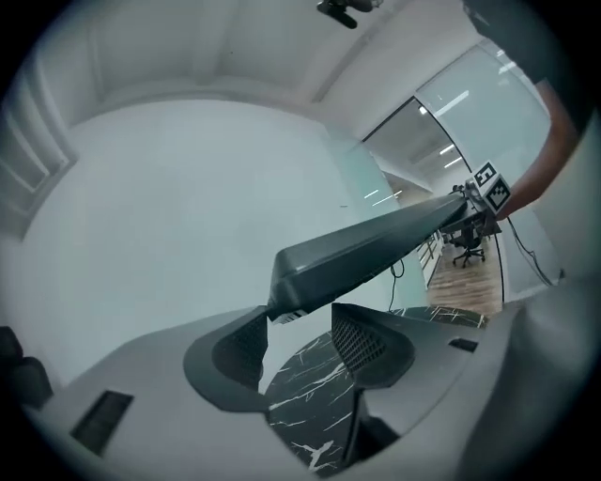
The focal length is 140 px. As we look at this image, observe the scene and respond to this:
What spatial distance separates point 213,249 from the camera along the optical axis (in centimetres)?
56.6

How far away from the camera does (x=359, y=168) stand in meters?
1.397

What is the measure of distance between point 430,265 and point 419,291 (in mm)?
1880

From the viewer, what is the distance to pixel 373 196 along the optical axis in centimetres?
133.4

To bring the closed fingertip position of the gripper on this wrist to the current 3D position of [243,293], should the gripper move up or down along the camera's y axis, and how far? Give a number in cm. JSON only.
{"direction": "down", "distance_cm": 18.8}

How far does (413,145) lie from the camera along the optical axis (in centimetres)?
207.3

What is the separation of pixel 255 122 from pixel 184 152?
0.617 metres

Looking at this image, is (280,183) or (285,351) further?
(280,183)

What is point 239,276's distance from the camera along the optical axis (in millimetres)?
585

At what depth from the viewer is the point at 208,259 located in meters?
0.542

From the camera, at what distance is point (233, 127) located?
0.798 m

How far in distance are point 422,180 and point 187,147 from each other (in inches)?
225.36

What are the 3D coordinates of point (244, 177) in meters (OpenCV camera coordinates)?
(-0.313, -0.346, 0.740)

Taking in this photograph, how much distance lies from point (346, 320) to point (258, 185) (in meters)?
0.820

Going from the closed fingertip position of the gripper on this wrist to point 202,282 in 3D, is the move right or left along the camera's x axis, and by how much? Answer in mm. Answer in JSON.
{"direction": "left", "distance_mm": 408}

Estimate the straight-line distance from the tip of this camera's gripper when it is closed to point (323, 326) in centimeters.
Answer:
71.3

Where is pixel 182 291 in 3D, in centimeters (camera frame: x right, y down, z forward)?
(-46.7, 21.5, 45.1)

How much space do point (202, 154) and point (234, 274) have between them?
69.4cm

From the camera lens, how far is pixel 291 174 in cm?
91.8

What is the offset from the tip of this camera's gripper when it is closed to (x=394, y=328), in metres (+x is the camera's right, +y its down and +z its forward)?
(0.032, -0.015, -0.062)

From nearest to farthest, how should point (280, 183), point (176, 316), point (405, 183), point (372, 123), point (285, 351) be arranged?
1. point (176, 316)
2. point (285, 351)
3. point (280, 183)
4. point (372, 123)
5. point (405, 183)

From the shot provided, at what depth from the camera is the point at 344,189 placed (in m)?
1.151

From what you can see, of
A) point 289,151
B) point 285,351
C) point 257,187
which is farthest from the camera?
point 289,151

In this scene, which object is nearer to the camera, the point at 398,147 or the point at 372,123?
the point at 372,123

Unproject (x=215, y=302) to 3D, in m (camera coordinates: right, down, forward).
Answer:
(-0.345, 0.263, 0.503)

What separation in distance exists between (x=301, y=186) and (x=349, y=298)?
0.788 m

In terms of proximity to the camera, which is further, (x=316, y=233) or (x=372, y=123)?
(x=372, y=123)
